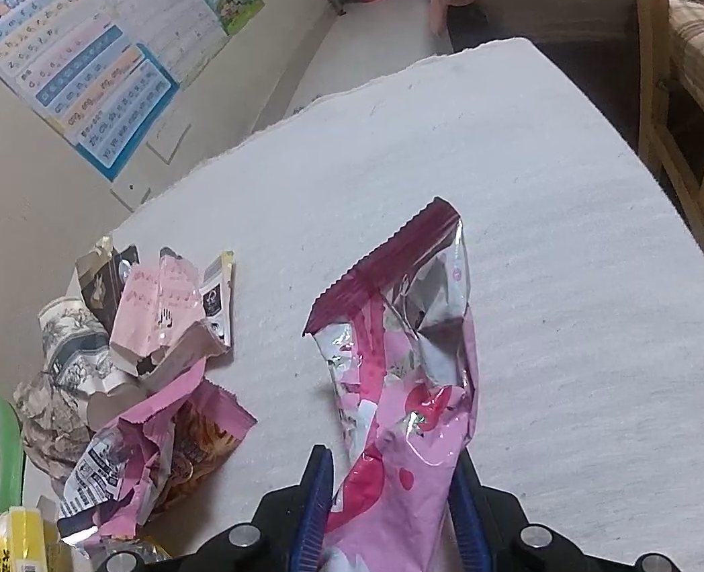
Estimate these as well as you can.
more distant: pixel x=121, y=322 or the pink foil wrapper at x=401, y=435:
Pixel x=121, y=322.
